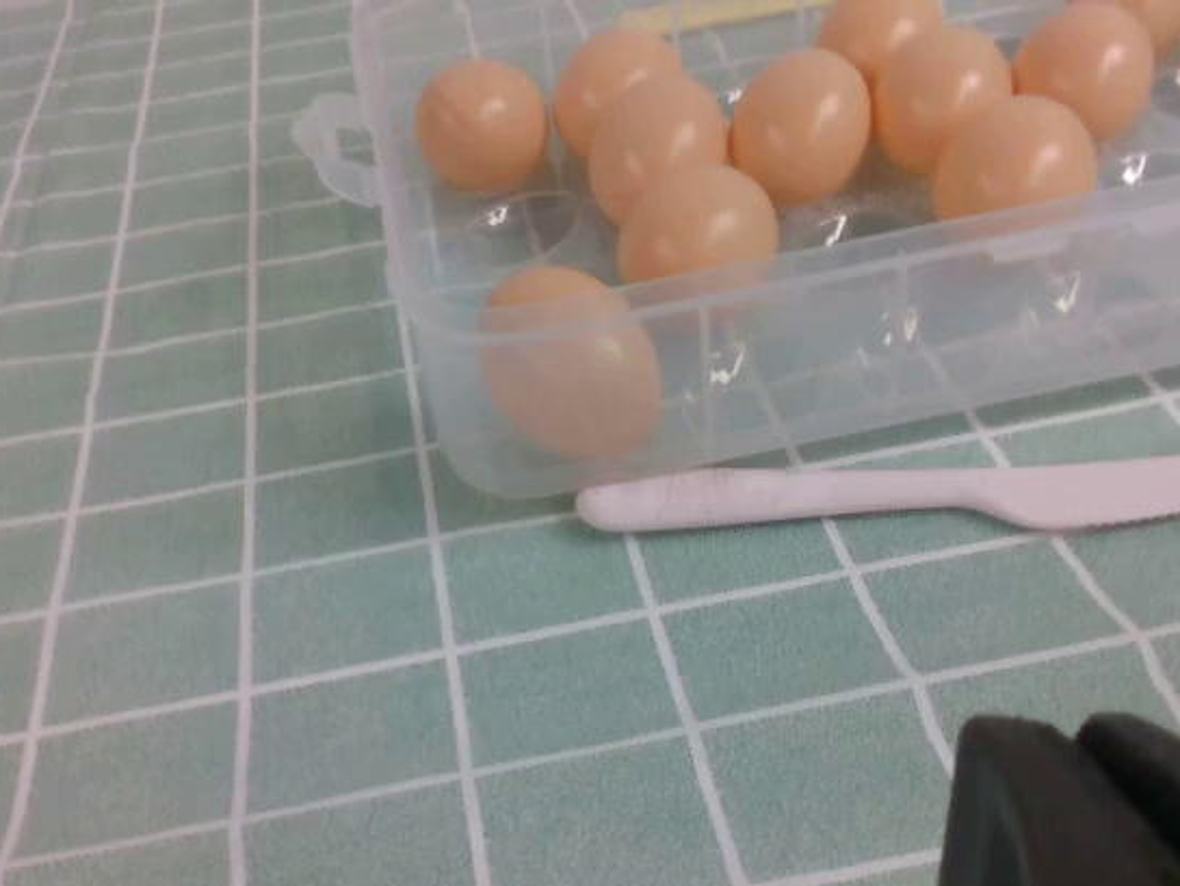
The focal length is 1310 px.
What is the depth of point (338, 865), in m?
0.266
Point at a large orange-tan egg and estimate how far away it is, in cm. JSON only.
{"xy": [577, 391], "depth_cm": 30.6}
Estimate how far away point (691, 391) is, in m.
0.313
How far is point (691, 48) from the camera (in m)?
0.519
